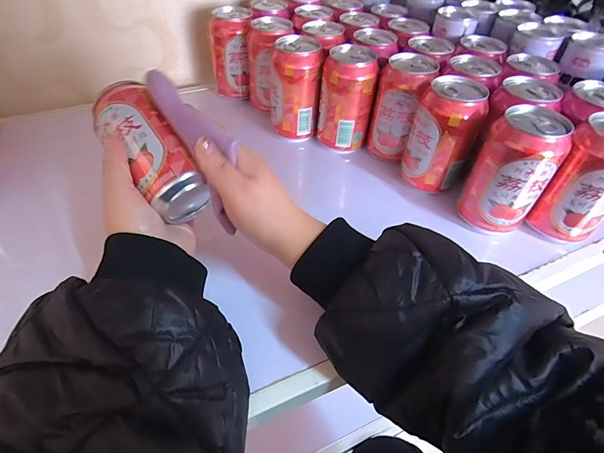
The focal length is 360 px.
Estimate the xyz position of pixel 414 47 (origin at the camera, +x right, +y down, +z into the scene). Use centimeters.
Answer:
(13.4, -21.4, 43.8)

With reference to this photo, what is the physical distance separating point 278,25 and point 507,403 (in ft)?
1.530

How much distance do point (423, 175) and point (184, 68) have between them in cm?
41.5

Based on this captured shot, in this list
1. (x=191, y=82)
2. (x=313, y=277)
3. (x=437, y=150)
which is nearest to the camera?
(x=313, y=277)

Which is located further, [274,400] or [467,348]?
[274,400]

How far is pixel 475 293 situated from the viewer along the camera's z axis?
212 millimetres

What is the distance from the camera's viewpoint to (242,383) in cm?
24.2

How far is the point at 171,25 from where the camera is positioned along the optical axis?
532 mm

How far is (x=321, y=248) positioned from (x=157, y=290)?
12.5 cm

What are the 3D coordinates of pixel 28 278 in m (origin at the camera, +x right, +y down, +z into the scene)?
(-0.350, 0.066, 0.451)

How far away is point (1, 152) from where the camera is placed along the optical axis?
524 millimetres

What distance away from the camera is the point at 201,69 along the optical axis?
0.589m

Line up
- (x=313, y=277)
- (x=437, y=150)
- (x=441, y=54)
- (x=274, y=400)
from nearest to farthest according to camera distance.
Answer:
(x=274, y=400) < (x=313, y=277) < (x=437, y=150) < (x=441, y=54)

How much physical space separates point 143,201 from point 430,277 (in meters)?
0.203

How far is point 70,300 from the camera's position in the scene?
0.201 m

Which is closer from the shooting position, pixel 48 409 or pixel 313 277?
pixel 48 409

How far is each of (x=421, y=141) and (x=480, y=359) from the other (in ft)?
0.786

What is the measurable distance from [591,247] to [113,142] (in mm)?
455

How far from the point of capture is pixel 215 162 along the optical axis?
0.838ft

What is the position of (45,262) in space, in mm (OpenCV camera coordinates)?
(-330, 46, 455)

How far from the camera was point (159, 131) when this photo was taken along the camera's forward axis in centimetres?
27.2

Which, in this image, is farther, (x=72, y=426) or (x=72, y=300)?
(x=72, y=300)

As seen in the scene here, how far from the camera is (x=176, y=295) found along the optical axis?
223mm
